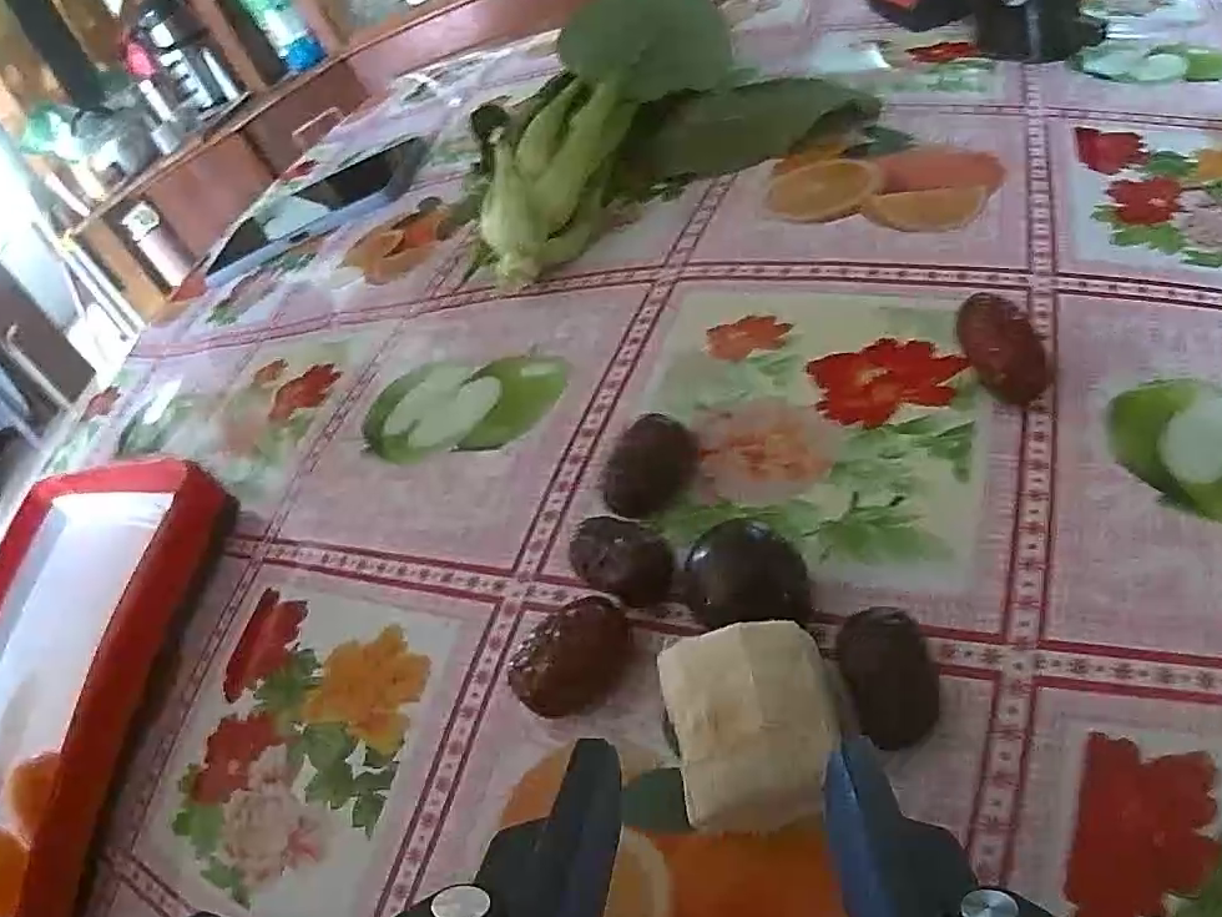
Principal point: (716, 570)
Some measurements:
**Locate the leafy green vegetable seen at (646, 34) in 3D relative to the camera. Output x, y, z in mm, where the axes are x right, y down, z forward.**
(-31, -242, 288)

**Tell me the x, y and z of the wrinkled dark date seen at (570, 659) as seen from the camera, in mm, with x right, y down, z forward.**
(-30, 20, 157)

